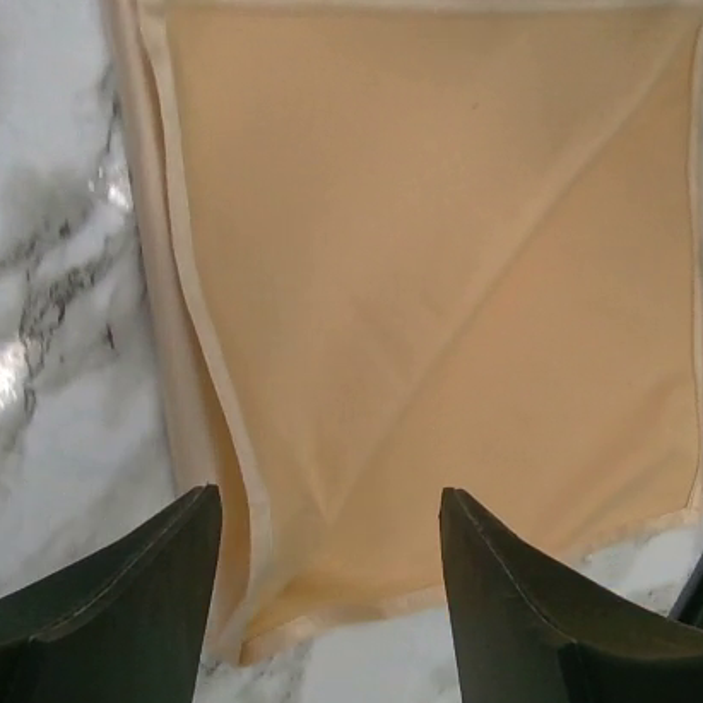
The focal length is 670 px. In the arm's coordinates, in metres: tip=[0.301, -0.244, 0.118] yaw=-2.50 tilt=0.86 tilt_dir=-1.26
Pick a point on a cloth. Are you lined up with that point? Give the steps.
Cloth: at (423, 221)
Going straight down, the gripper lands at: (242, 452)
Gap right in the picture: about 0.070 m
Gap up in the picture: about 0.086 m
Picture right, in the arm's axes = (cos(yaw), sin(yaw)) = (cos(-2.50), sin(-2.50)) = (-0.801, -0.598)
Picture up, in the arm's axes = (-sin(yaw), cos(yaw)) = (0.598, -0.801)
Move = gap right * picture right + gap up * picture up = 0.070 * (-0.801, -0.598) + 0.086 * (0.598, -0.801) = (-0.005, -0.111) m
New position = tip + move = (0.301, -0.244) + (-0.005, -0.111) = (0.296, -0.355) m
Length of the move = sqrt((-0.005)^2 + (-0.111)^2) = 0.111 m
Lined up (within 0.02 m)? 0.111 >= 0.02, so no
